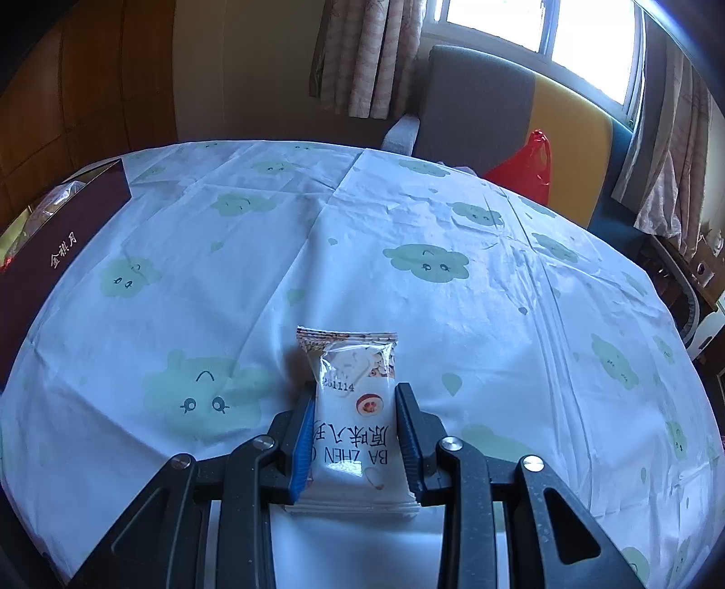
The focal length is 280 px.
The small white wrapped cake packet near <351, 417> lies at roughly 103 mm from the camera.
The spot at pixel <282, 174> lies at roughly 273 mm from the camera.
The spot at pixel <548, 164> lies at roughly 450 mm from the camera.
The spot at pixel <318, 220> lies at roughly 214 mm from the camera.
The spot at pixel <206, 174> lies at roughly 267 mm from the camera.
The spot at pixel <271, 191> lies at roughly 245 mm from the camera.
